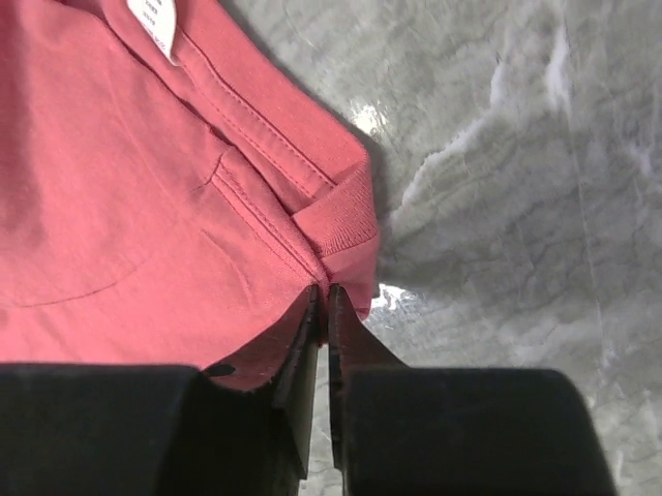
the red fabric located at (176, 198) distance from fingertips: 0.084 m
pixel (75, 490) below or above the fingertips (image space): below
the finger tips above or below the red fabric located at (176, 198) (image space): below
